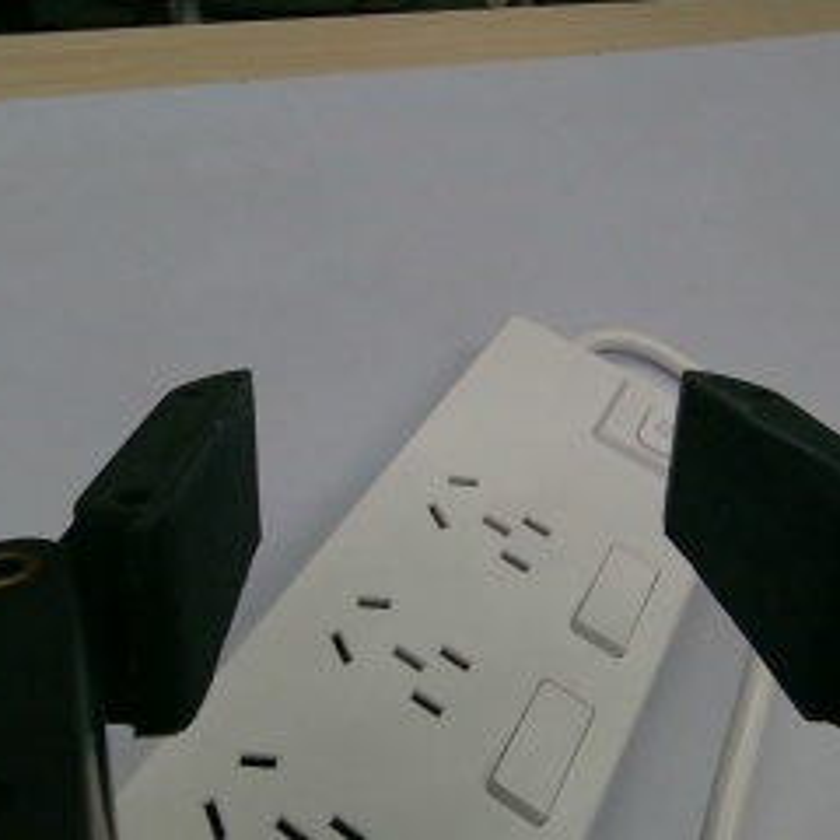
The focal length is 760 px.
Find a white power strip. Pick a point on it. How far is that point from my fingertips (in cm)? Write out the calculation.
Where the fingertips would meet: at (481, 434), depth ~ 11.2 cm
White power strip: at (421, 712), depth ~ 17.2 cm
Forward = object depth - fingertip depth = 17.2 - 11.2 = 6.0 cm
Right of the fingertips ~ -0.8 cm
Down from the fingertips ~ 6.4 cm
Straight-line distance = sqrt(forward**2 + right**2 + down**2) = sqrt(6.0**2 + (-0.8)**2 + 6.4**2) = 8.8 cm
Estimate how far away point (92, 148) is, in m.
0.316
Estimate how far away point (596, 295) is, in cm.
29.8
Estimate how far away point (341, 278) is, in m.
0.288
